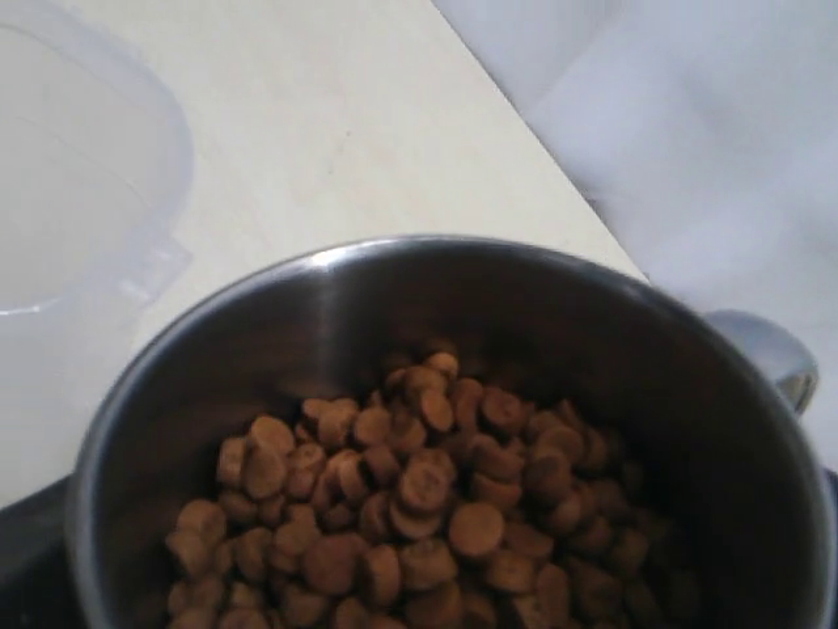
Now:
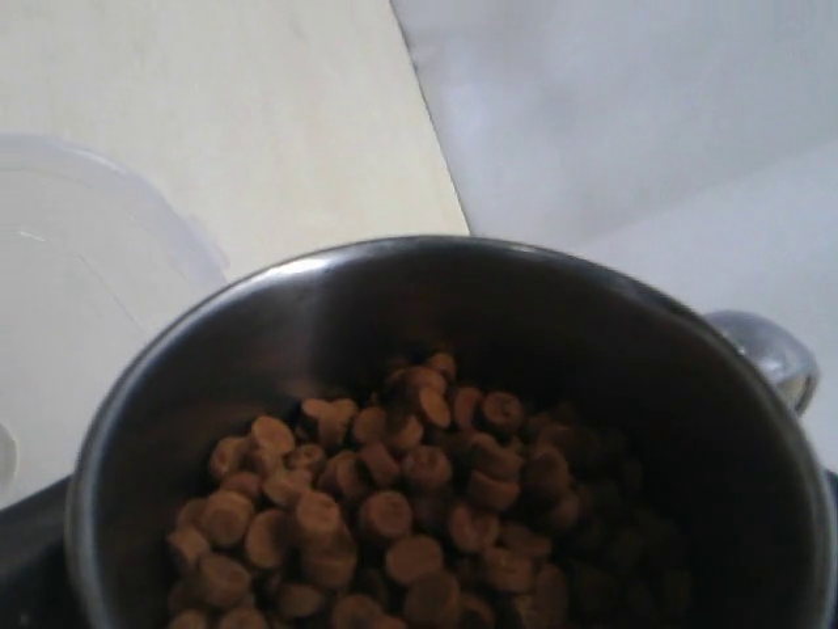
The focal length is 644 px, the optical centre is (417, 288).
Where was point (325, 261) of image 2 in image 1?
moved
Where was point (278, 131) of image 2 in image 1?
[259, 37]
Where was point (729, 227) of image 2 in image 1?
out of view
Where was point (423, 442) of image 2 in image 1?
on the gripper
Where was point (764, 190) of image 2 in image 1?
out of view
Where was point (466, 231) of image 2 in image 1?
[488, 77]
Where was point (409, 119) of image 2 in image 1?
out of view
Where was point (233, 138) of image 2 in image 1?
[216, 56]
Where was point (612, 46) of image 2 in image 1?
out of view
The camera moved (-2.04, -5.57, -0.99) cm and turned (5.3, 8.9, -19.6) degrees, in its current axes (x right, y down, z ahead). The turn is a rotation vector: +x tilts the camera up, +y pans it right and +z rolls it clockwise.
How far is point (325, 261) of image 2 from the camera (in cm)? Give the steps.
In image 1: it moved, so can't triangulate
Depth ≈ 10.9 cm
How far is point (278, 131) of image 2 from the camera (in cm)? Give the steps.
In image 1: (259, 37)
Lens distortion: small
Corrected for the turn = (259, 37) rotated by (-5.3, -8.9, 19.6) degrees = (244, 39)
Parallax in y = 39 - 131 = -92 px
Pixels from centre = 39 - 288 = -249 px
Depth = (focal length × move down - pixels from centre × move ahead) / parallax = (644 × (-5.57) - (-249) × (-0.99)) / (-92) = (-3587.08 - 246.51) / (-92) = -3833.59 / (-92) = 41.7 cm
